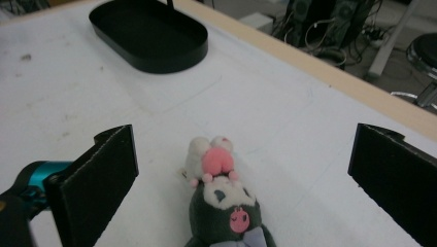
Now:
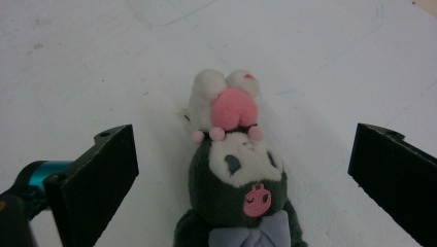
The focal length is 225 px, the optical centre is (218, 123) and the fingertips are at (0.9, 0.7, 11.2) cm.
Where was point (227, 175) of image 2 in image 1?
[216, 202]
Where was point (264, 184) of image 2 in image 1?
[242, 208]
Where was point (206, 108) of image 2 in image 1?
[198, 162]
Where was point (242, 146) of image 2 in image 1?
[225, 184]
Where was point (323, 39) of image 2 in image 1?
[275, 113]
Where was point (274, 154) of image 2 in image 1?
[248, 189]
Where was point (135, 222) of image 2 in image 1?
out of view
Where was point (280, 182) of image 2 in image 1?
[254, 207]
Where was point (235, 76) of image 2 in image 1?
[216, 140]
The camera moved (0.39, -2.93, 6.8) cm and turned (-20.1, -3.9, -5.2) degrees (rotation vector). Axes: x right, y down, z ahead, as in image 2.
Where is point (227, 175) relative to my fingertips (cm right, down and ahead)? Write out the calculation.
Match in image 1: (216, 202)
Lens distortion: small
Corrected for the turn = (216, 202) rotated by (20.1, 3.9, 5.2) degrees = (228, 120)
Parallax in y = 120 - 175 = -55 px
Pixels from centre = 120 - 123 = -3 px
Depth = (focal length · move down - pixels from centre · move ahead) / parallax = (225 · (-2.93) - (-3) · 6.8) / (-55) = (-659.25 - (-20.4)) / (-55) = -638.85 / (-55) = 11.6 cm
Right of the camera = (x - centre x) · depth / focal length = (227 - 218) · 11.6 / 225 = 0.5 cm
Down from the camera = (y - centre y) · depth / focal length = (175 - 123) · 11.6 / 225 = 2.7 cm
From the fingertips = (right, down, depth) - fingertips = (0.5, 2.7, 11.6) - (0.9, 0.7, 11.2) = (-0.4, 2.0, 0.4) cm
Would the fingertips close on that exact spot? no
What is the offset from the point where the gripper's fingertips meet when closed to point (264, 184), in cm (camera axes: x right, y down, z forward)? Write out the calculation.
Match in image 1: (242, 208)
Lens distortion: small
Corrected for the turn = (242, 208) rotated by (20.1, 3.9, 5.2) degrees = (252, 128)
Parallax in y = 128 - 184 = -56 px
Pixels from centre = 128 - 123 = 5 px
Depth = (focal length · move down - pixels from centre · move ahead) / parallax = (225 · (-2.93) - 5 · 6.8) / (-56) = (-659.25 - 34) / (-56) = -693.25 / (-56) = 12.4 cm
Right of the camera = (x - centre x) · depth / focal length = (264 - 218) · 12.4 / 225 = 2.5 cm
Down from the camera = (y - centre y) · depth / focal length = (184 - 123) · 12.4 / 225 = 3.4 cm
From the fingertips = (right, down, depth) - fingertips = (2.5, 3.4, 12.4) - (0.9, 0.7, 11.2) = (1.6, 2.7, 1.2) cm
Would the fingertips close on that exact spot? no
